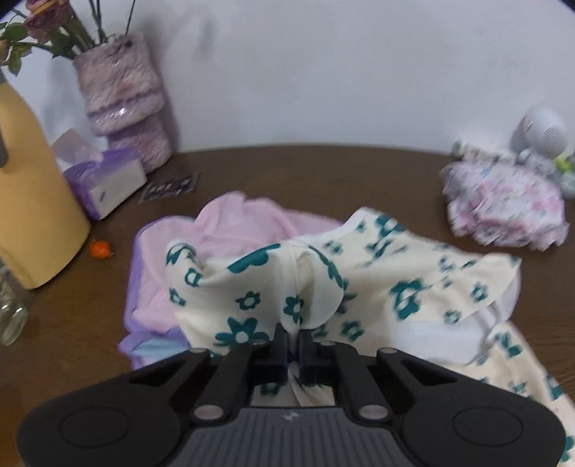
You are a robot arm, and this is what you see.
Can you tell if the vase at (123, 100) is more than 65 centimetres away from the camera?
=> No.
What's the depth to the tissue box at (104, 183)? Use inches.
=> 12.6 inches.
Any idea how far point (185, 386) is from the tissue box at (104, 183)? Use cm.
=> 35.8 centimetres.
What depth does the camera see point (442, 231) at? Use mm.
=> 253 millimetres.
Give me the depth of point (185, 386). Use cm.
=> 6.5 centimetres.
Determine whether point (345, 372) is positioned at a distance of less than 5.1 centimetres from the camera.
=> No.
